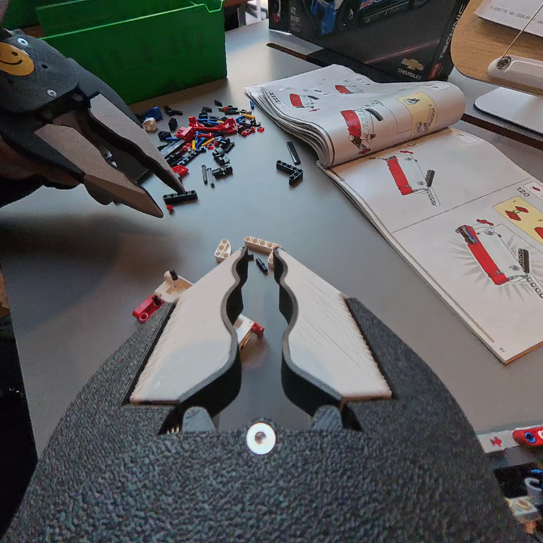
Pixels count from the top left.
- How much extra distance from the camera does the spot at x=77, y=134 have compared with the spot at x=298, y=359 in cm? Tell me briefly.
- Around 12.7cm, I think.
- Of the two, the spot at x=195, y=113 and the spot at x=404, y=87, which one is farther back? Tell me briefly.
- The spot at x=195, y=113.
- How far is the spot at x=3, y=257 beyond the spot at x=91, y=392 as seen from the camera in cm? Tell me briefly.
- Something like 19.9cm.
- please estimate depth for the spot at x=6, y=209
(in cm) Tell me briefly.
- Around 30.4cm.
